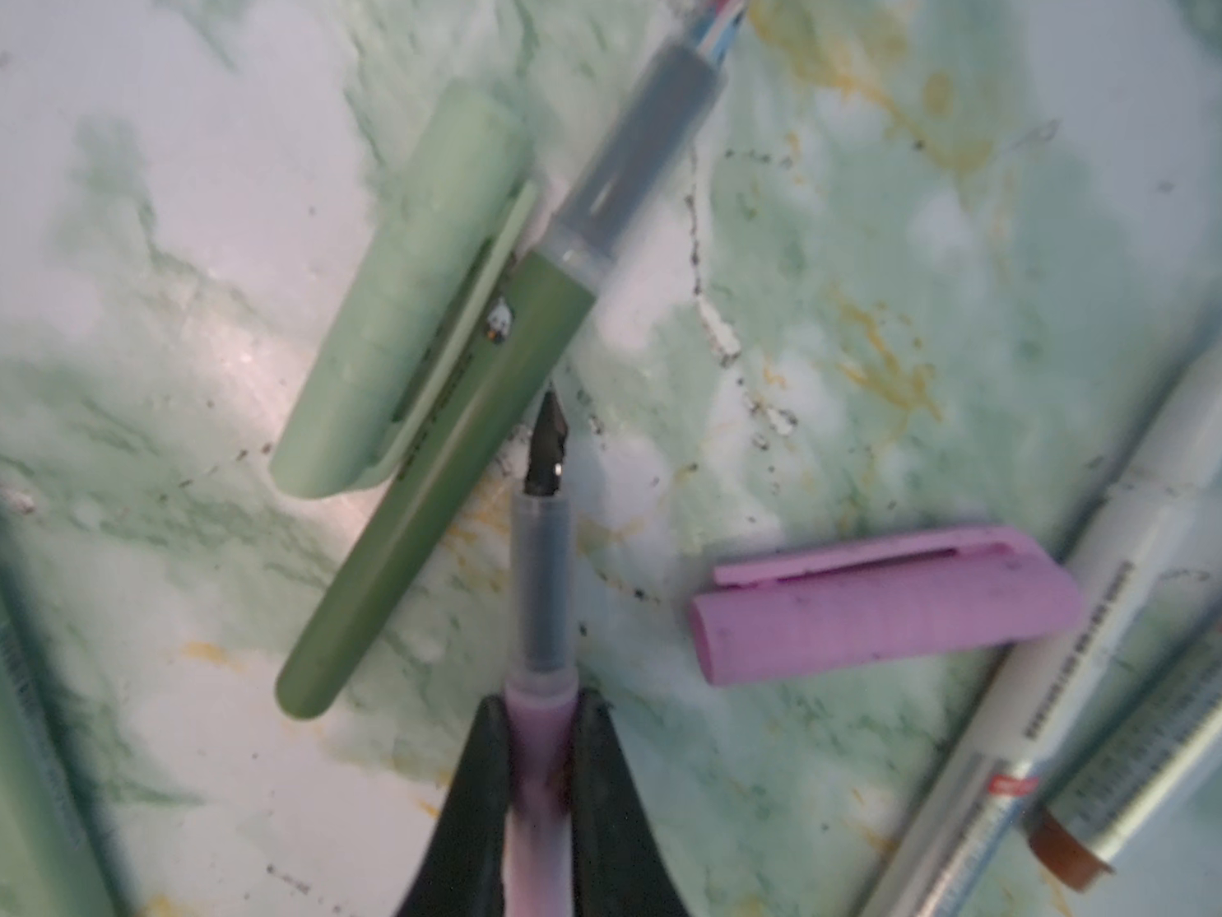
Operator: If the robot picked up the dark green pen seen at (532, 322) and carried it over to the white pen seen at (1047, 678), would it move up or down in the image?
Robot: down
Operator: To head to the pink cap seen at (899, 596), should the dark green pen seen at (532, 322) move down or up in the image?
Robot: down
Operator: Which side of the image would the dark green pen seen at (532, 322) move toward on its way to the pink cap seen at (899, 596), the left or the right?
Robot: right
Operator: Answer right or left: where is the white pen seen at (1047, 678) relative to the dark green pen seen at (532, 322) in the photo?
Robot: right
